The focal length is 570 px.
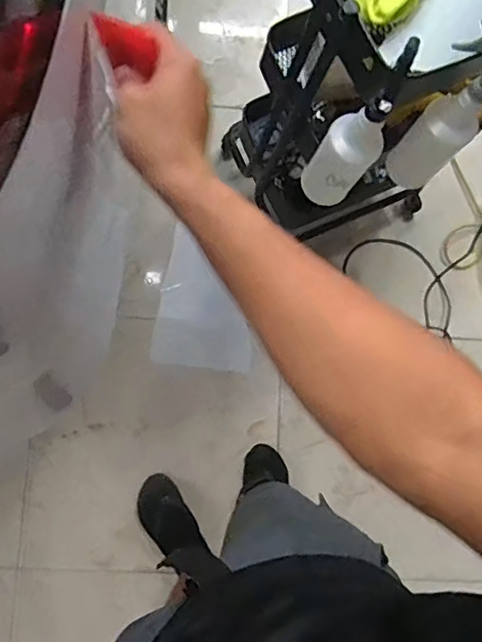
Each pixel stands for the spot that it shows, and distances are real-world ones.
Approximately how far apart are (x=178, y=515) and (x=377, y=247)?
2.805ft

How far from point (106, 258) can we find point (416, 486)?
1.10 m

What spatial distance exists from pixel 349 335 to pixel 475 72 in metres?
0.62

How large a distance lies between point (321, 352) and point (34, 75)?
27.0cm

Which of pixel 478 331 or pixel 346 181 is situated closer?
pixel 346 181

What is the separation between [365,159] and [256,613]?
2.186 ft

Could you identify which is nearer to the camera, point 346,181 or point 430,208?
point 346,181

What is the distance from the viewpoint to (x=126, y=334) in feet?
4.46

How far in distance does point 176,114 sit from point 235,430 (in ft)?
3.52

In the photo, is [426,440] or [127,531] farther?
[127,531]

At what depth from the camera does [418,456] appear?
0.34 metres

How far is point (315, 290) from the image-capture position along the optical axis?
0.36 metres

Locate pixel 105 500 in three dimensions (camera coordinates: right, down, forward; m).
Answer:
(-0.312, 0.412, 1.293)

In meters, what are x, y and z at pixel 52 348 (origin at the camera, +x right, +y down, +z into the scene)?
(-0.444, 0.065, 1.313)

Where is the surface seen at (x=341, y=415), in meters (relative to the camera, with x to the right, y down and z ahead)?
(0.061, 0.059, 0.359)

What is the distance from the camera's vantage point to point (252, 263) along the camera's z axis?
37.8cm

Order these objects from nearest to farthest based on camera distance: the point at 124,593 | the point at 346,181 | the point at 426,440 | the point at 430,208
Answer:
the point at 426,440 < the point at 346,181 < the point at 124,593 < the point at 430,208

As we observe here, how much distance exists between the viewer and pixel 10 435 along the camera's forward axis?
129.3 cm

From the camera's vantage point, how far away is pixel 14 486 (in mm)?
1285

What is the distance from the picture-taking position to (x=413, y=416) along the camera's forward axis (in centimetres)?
33.9

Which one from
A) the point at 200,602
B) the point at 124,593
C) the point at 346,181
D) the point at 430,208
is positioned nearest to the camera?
the point at 200,602

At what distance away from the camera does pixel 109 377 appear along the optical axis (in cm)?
134.9

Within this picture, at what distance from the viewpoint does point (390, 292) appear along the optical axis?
158.4 centimetres
